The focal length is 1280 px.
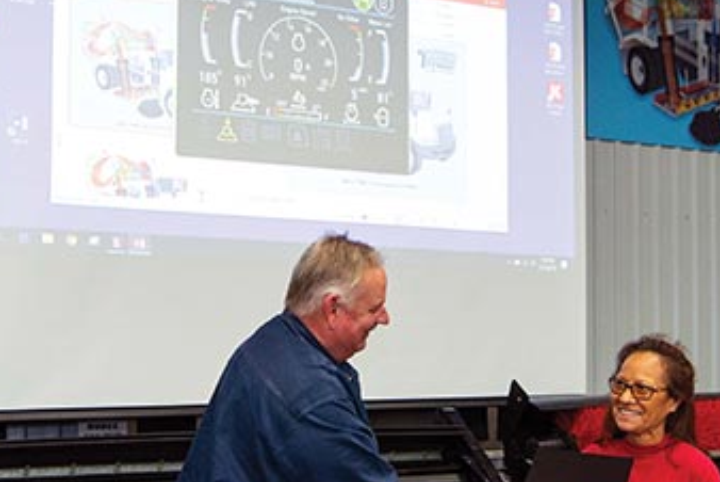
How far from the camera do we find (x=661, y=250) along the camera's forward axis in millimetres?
6348

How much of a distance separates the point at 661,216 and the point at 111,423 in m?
3.15

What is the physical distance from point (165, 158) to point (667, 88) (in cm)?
304

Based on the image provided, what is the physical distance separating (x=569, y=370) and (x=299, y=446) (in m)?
3.06

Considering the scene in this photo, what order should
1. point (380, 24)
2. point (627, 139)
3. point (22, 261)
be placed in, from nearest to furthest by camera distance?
1. point (22, 261)
2. point (380, 24)
3. point (627, 139)

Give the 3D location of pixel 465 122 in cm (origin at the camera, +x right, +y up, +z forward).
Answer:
(41, 46, 496)

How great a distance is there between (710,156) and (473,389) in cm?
238

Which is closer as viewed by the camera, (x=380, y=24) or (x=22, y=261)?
(x=22, y=261)

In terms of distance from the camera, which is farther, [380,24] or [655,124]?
[655,124]

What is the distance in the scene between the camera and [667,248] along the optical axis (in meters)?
6.38

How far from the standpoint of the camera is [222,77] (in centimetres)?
447

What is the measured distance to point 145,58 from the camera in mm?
4313

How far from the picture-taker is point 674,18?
253 inches

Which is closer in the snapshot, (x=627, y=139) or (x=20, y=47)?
(x=20, y=47)

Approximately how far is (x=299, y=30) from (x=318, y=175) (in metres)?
0.53

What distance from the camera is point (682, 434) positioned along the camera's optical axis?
9.32 feet

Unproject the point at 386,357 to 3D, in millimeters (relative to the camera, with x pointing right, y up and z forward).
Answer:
(99, -430, 4714)

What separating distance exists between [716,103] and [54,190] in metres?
3.78

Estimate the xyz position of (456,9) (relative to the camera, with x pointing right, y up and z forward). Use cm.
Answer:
(37, 89, 499)

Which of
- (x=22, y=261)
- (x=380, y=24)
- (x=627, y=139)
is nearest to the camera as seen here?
(x=22, y=261)

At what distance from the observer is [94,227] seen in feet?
13.7

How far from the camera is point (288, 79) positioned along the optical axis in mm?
4591

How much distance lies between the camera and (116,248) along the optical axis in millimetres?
4215
